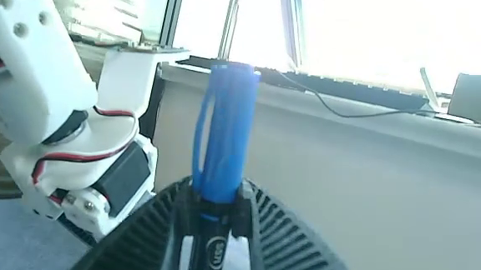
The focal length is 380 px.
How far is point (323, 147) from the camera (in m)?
0.55
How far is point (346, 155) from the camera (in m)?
0.52
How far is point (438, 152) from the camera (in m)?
0.45
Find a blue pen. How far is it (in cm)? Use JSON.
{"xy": [233, 83], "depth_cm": 11.1}
